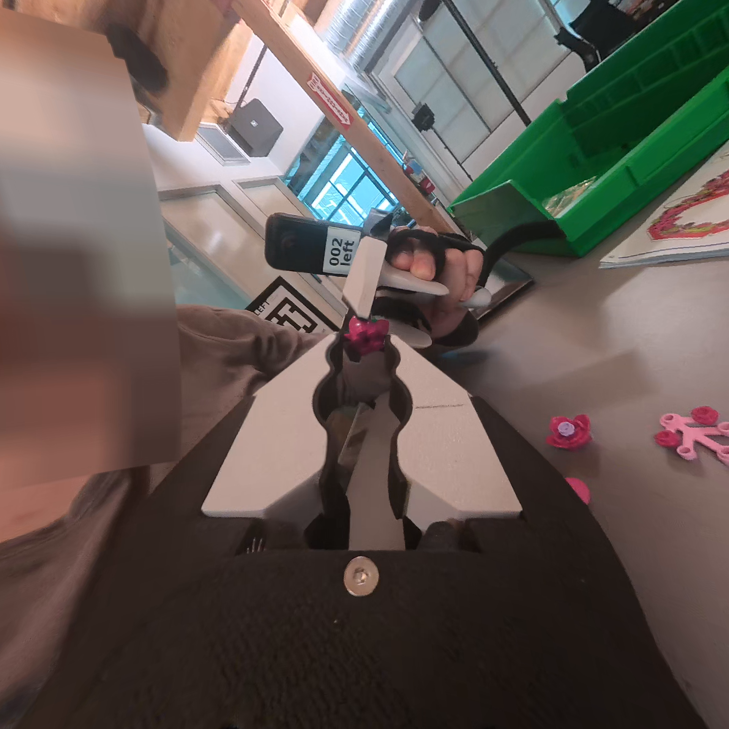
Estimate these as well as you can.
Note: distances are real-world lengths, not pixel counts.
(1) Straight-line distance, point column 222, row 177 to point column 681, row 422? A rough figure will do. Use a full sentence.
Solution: From point column 222, row 177 to point column 681, row 422 it is 388 centimeters.
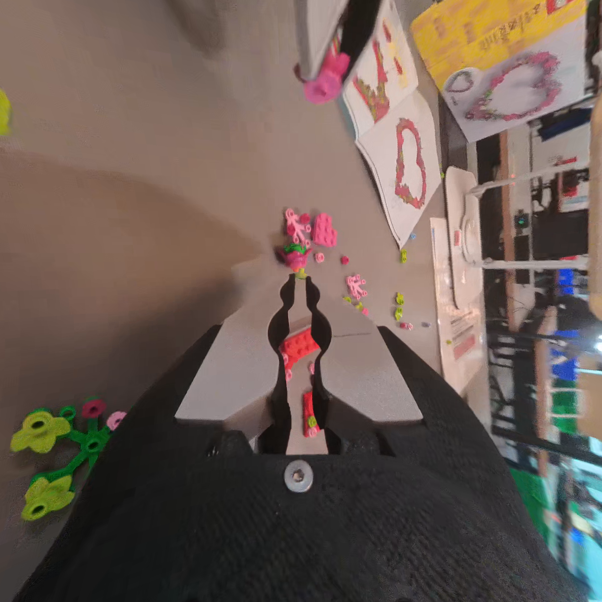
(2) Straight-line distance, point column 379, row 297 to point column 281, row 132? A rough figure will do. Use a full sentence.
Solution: From point column 379, row 297 to point column 281, row 132 it is 17 centimeters.
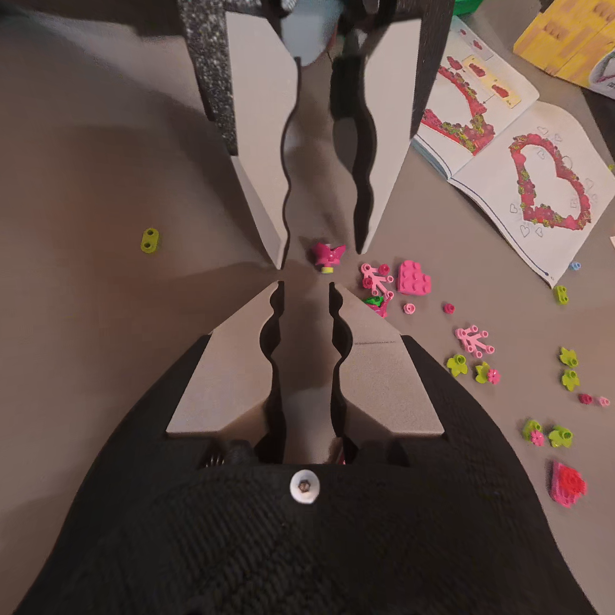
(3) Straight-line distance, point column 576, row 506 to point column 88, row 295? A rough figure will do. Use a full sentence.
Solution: From point column 576, row 506 to point column 88, row 295 it is 33 centimeters.
